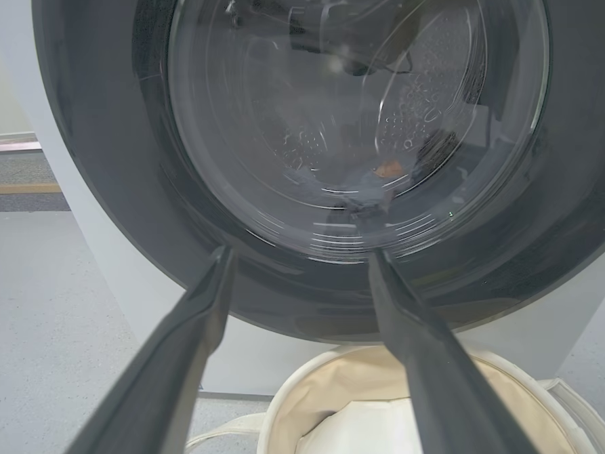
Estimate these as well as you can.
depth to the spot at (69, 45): 25.2 cm
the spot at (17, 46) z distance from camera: 27.2 cm
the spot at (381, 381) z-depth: 43.9 cm
